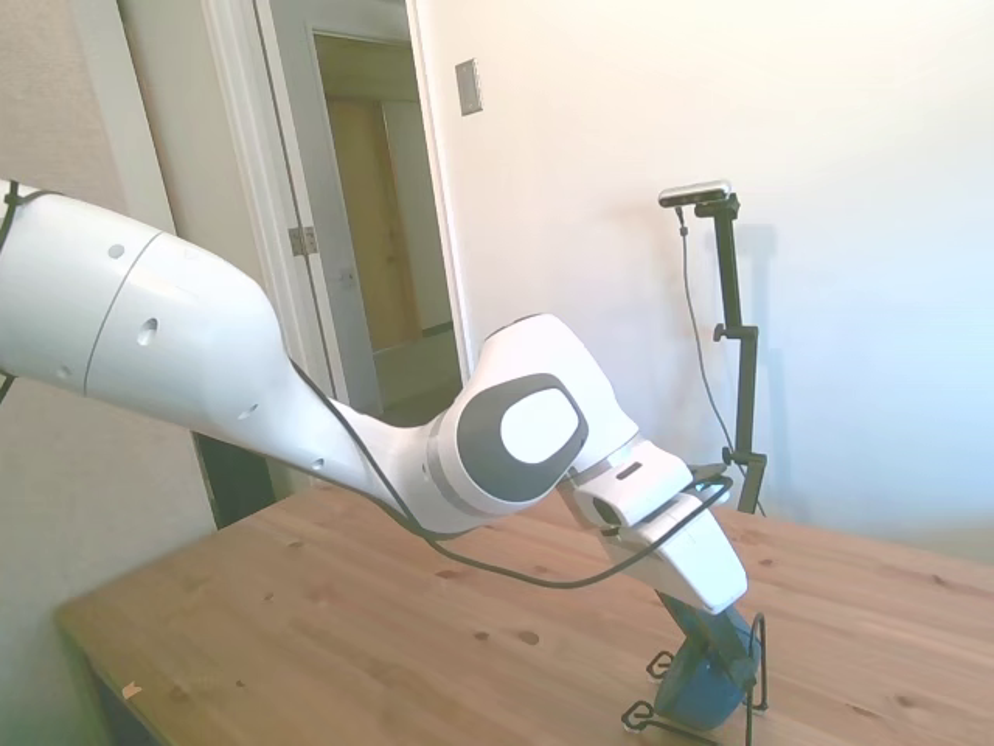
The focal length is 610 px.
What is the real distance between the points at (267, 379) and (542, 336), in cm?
20.8
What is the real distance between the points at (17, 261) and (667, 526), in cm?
41.3
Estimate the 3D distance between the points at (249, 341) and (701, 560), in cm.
32.6
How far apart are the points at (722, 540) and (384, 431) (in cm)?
27.4
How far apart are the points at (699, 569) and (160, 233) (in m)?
0.400
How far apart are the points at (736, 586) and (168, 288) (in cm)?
40.0
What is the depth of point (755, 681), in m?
0.476
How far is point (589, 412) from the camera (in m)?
0.474
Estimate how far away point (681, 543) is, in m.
0.414
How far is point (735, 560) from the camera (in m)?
0.414
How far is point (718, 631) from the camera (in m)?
0.469
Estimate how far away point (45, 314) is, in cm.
31.5
